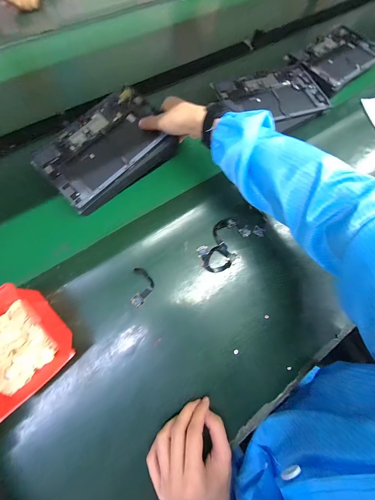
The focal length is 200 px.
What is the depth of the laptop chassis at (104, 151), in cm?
39.5
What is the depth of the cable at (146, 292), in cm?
34.1
